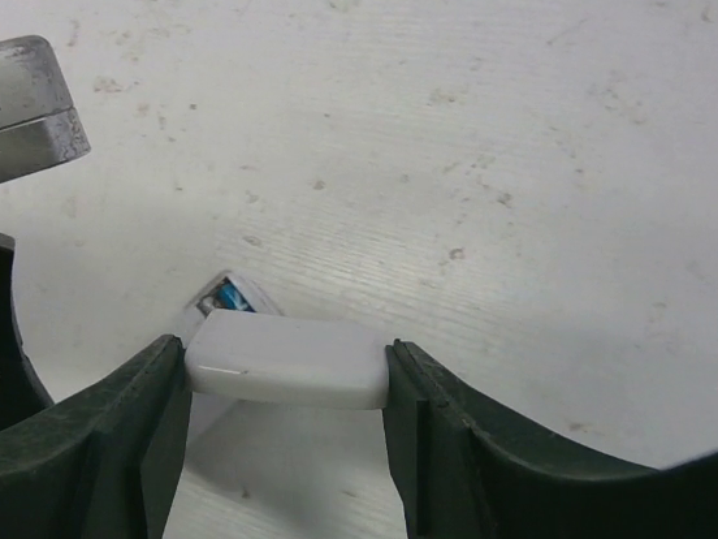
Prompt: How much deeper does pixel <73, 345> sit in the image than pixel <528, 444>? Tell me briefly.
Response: Subtracting the depth of pixel <528, 444> from that of pixel <73, 345> gives 217 millimeters.

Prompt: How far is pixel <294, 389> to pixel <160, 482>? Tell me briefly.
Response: The vector from pixel <294, 389> to pixel <160, 482> has a length of 35 millimeters.

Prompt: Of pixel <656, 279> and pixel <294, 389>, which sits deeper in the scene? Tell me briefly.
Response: Between pixel <656, 279> and pixel <294, 389>, the one lying at greater depth is pixel <656, 279>.

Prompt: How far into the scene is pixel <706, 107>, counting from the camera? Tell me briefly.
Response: From the lens, pixel <706, 107> is about 264 millimeters away.

